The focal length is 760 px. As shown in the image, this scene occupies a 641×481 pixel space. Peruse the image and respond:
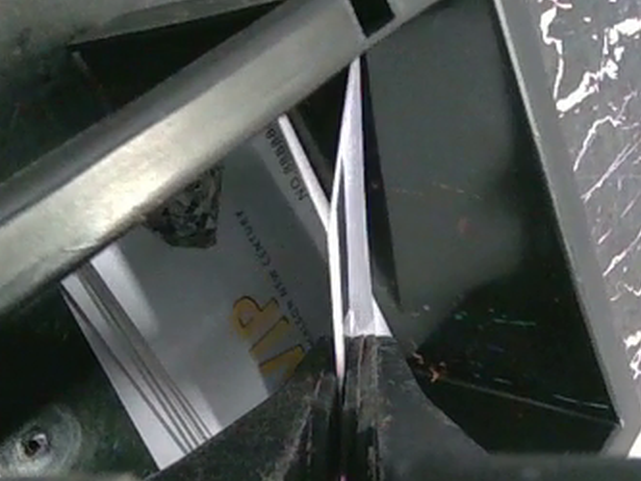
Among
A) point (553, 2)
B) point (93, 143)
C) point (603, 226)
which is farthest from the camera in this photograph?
point (603, 226)

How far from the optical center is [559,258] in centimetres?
14.1

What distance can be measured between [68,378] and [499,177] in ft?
0.309

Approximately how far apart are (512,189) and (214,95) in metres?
0.071

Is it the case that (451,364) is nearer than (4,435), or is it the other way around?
(4,435)

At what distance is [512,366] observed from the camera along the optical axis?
172mm

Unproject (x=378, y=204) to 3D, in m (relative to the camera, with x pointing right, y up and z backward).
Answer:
(0.013, 0.008, -0.167)

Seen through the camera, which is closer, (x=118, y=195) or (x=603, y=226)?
(x=118, y=195)

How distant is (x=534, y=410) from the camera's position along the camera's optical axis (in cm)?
17.0

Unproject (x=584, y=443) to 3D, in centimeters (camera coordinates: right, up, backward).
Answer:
(5.7, -4.4, -15.7)

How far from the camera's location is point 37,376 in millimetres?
153

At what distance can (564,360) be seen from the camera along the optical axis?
0.158 m

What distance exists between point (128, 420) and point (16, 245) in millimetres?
101

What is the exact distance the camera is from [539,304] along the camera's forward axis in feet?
0.502

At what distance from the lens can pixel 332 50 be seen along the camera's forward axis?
9.5 centimetres

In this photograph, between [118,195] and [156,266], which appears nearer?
[118,195]

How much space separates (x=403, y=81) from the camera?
139 mm

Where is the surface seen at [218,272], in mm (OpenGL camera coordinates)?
(-21, -7, -159)

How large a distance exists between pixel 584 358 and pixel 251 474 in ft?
0.322

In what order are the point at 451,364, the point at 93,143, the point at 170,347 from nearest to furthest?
the point at 93,143 → the point at 170,347 → the point at 451,364

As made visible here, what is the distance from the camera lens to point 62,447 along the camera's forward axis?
0.157 metres

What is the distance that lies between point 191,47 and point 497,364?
0.102 m

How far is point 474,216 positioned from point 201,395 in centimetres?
6.8
